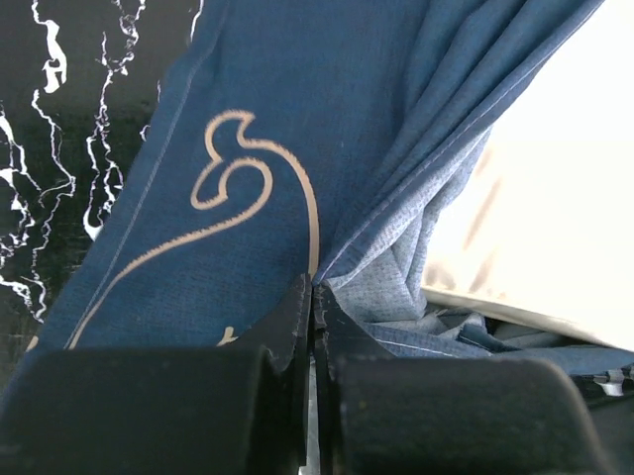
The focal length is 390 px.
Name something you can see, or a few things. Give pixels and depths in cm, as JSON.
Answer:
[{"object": "pillowcase", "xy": [259, 148], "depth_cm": 21.7}]

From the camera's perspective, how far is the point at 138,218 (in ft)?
0.75

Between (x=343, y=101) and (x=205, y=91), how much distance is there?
0.09m

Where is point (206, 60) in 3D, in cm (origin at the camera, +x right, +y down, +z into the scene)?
(-7.0, -11.4, 24.1)

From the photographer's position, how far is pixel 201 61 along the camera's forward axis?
24.2 centimetres

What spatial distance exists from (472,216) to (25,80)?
29.0 centimetres

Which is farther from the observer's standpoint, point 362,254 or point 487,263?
point 487,263

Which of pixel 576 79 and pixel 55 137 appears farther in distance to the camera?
pixel 55 137

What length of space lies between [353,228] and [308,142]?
7.7 centimetres

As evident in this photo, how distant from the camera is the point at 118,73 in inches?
10.48

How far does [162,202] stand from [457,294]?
0.17m

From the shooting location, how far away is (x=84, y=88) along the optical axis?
25.8cm

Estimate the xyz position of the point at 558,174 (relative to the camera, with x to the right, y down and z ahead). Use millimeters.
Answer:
(137, -38, 219)

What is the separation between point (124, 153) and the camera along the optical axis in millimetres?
258

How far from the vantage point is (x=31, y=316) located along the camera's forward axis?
0.23 meters

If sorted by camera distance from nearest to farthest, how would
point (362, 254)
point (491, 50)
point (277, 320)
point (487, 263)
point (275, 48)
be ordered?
point (277, 320)
point (362, 254)
point (491, 50)
point (487, 263)
point (275, 48)

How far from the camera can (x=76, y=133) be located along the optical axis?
0.25 m

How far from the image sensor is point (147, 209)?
0.23 metres
